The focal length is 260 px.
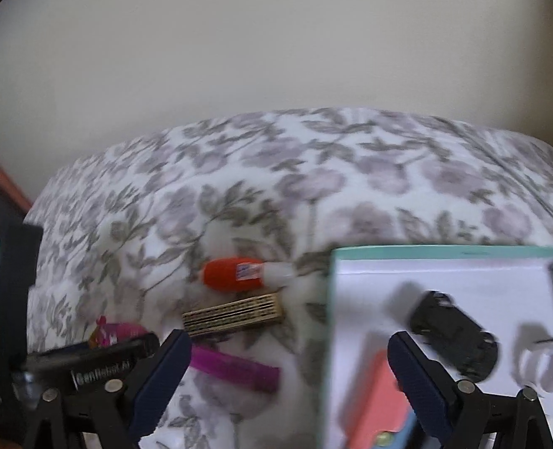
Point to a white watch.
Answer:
(541, 366)

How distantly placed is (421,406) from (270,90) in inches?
15.96

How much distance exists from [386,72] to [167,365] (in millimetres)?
389

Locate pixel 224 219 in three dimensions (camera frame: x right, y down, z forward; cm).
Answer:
(-5.2, -0.5, 25.5)

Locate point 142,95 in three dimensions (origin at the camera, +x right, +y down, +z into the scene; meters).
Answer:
(-0.260, -0.259, 0.409)

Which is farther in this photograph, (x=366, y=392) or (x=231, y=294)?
(x=231, y=294)

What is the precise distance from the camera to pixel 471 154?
23.7 centimetres

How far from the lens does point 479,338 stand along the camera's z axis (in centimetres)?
11.2

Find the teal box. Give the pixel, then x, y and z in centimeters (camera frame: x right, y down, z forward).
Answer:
(441, 250), at (11.8, 1.5, 15.6)

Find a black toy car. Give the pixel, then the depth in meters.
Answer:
(454,340), 0.117 meters

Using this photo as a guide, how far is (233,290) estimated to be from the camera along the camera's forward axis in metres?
0.198

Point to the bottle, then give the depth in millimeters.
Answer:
[236, 274], 195 millimeters

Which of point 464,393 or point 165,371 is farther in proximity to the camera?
point 165,371

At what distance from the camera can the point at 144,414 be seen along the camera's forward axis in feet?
0.189

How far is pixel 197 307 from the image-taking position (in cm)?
20.4

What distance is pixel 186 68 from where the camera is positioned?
13.97 inches

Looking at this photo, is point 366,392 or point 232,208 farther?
point 232,208

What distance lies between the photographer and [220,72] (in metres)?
0.352

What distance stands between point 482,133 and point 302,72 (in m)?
0.268

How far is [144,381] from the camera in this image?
0.216 feet

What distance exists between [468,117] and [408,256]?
297 millimetres
